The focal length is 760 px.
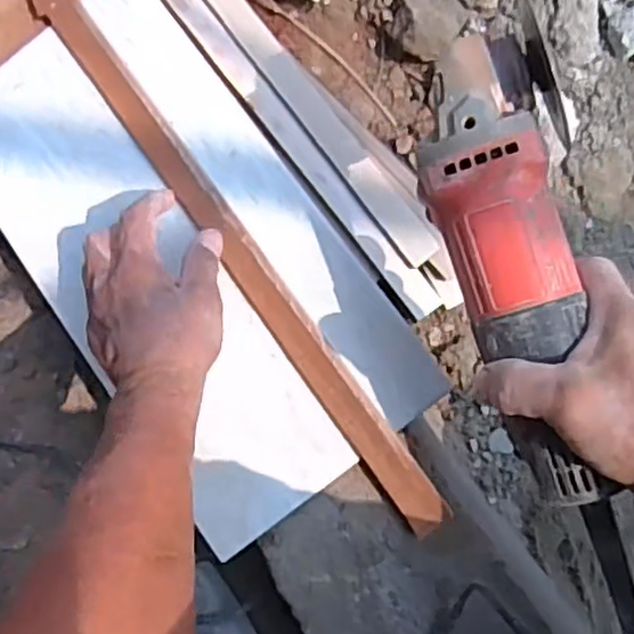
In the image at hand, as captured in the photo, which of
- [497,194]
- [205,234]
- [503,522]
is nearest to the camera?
[497,194]

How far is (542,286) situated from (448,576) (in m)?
0.227

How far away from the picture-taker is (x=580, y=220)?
60.0 cm

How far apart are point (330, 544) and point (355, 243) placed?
8.94 inches

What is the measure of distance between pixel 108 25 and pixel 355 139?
0.205 metres

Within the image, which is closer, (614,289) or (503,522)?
(614,289)

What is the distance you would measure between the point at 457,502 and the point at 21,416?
0.391 metres

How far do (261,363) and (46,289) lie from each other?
172 mm

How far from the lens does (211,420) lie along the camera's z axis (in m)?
0.526

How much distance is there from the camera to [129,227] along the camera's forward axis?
0.470 m

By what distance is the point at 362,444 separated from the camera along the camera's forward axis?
50.3cm

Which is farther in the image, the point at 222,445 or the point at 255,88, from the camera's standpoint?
the point at 255,88

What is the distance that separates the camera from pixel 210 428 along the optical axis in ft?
1.724

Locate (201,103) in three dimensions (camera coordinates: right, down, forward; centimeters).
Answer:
(-8.4, -15.6, 54.7)

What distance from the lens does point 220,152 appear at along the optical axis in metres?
0.539

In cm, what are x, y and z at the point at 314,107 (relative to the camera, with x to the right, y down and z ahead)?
(-0.2, -17.1, 61.2)

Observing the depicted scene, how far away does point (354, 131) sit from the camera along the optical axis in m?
0.604

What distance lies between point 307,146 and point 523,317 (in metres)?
0.292

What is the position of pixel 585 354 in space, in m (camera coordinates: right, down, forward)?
(0.128, 0.017, 0.362)

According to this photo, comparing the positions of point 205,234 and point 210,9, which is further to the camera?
point 210,9

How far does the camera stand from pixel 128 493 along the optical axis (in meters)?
0.368

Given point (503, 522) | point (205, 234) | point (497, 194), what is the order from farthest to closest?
1. point (503, 522)
2. point (205, 234)
3. point (497, 194)

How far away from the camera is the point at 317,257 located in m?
0.520
